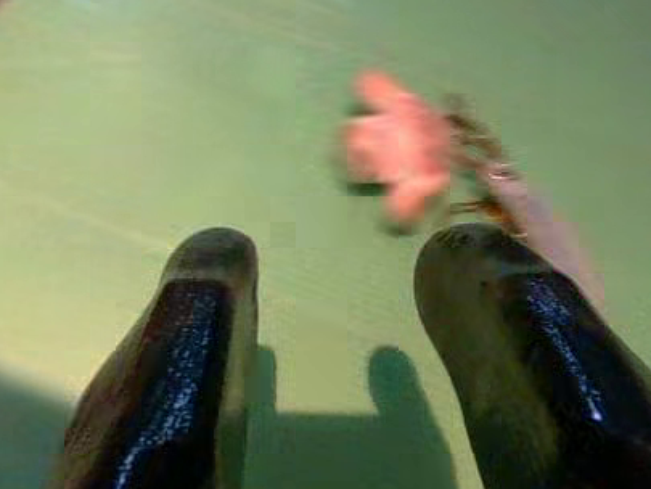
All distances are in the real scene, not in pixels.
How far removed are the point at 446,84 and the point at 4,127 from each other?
144 millimetres

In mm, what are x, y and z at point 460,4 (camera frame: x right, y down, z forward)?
(54, -96, 257)

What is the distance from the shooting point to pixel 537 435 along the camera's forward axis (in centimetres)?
6.9

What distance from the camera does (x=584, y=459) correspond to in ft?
0.208

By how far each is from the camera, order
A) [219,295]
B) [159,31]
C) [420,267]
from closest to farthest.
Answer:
[219,295], [420,267], [159,31]

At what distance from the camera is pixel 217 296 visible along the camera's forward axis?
0.074 metres

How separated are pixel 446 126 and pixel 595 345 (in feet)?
0.482

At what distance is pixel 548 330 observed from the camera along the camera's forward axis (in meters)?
0.071

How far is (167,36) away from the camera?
20.9 centimetres

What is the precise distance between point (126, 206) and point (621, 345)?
0.134 metres

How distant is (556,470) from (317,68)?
0.568 ft

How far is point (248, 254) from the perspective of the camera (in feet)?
0.296

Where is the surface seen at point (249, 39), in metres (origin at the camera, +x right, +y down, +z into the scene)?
(-0.026, -0.070, 0.217)

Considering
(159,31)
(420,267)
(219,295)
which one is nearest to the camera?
(219,295)

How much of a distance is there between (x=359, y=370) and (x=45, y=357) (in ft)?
0.244

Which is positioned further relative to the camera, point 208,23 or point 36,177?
point 208,23

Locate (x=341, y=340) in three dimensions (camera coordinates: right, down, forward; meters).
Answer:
(0.004, 0.024, 0.167)

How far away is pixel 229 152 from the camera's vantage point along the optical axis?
0.624 feet

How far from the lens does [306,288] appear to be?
6.80 inches

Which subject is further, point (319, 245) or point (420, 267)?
point (319, 245)

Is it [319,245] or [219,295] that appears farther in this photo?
[319,245]

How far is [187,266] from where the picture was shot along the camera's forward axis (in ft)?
0.266

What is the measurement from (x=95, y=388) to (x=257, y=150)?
0.133 m
